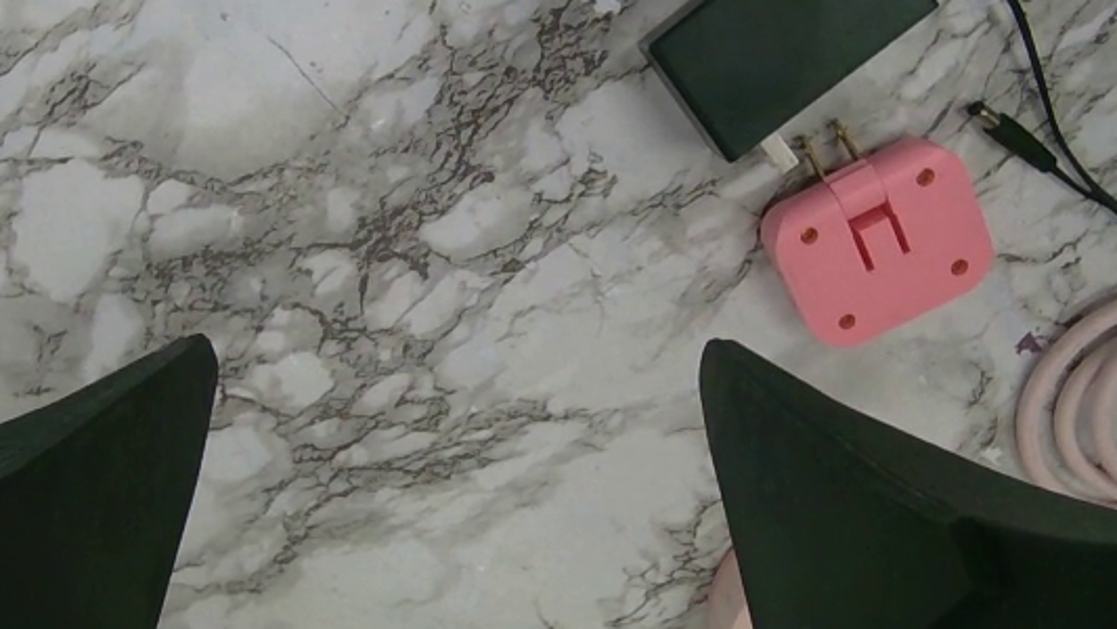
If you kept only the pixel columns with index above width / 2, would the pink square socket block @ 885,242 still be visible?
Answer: yes
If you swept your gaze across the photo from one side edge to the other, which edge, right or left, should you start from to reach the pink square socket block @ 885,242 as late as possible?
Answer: left
